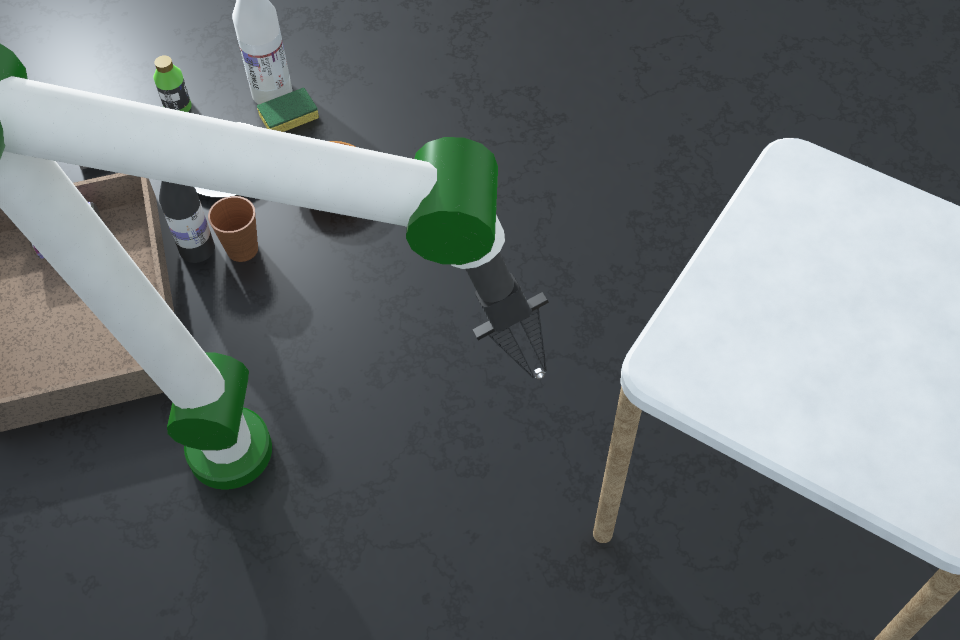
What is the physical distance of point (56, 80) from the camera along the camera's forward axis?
210.1cm

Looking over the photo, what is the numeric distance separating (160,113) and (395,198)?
0.25 metres

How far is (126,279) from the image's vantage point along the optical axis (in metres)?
1.28

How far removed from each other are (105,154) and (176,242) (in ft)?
2.50

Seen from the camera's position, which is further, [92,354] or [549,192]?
[549,192]

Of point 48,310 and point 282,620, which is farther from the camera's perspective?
point 48,310

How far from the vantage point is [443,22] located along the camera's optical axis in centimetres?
218.0

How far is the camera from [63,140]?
106.4 centimetres

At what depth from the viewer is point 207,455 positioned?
1.61 metres

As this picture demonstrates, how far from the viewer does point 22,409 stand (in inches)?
65.30

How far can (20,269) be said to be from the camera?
1855 mm

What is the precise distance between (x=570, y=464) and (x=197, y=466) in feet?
1.79

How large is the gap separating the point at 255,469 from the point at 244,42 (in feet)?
2.53

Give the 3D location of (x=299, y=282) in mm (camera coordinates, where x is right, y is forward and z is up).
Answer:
(-298, 1839, 62)

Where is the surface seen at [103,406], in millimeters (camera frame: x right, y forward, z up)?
(-579, 1711, -133)

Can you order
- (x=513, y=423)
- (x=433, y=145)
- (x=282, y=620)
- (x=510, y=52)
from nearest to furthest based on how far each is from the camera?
(x=433, y=145) → (x=282, y=620) → (x=513, y=423) → (x=510, y=52)

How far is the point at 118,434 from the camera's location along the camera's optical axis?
66.37 inches
